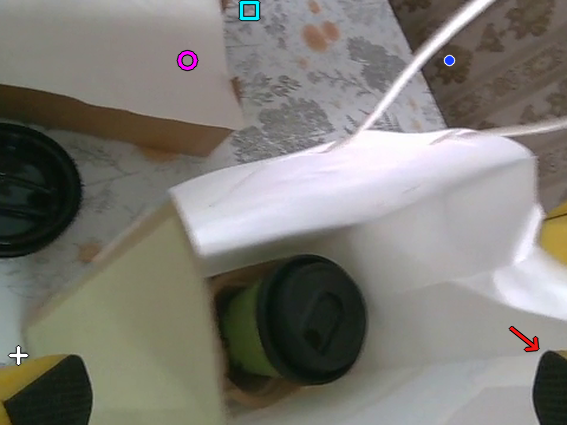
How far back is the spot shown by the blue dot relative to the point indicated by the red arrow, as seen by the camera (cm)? 51.9
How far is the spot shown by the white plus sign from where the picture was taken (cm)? 31.1
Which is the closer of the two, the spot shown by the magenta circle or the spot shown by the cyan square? spot shown by the magenta circle
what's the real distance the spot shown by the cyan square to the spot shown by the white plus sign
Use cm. 42.9
